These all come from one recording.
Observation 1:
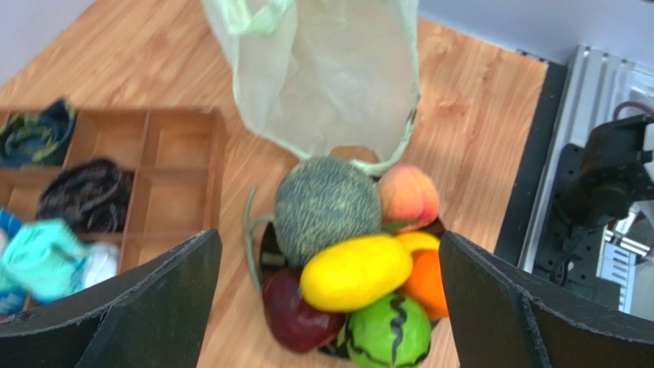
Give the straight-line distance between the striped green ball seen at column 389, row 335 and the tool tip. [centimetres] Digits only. 24.1
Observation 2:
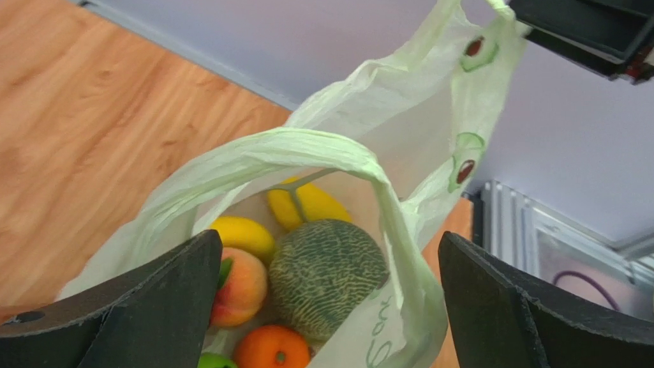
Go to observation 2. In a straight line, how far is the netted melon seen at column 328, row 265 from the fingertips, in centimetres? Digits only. 23.0
